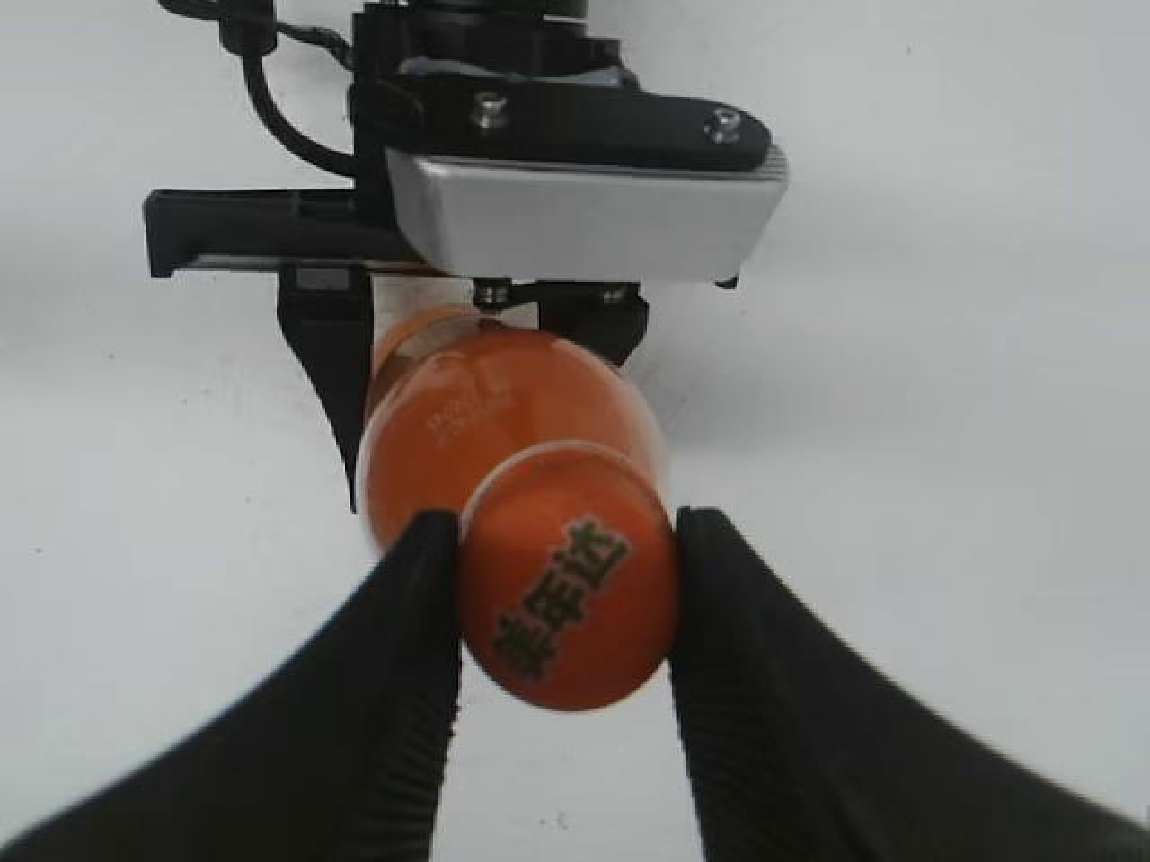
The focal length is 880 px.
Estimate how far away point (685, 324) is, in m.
0.36
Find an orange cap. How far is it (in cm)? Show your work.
Position in the image: (568, 573)
Edges: (569, 444), (569, 710)
Size in pixels = 710 - 444 = 266 px
True size ~ 3.3 cm
Distance = focal length * true size / size in pixels = 880 * 3.3 / 266 = 10.9 cm
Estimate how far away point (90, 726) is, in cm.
32.6
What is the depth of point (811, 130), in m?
0.36
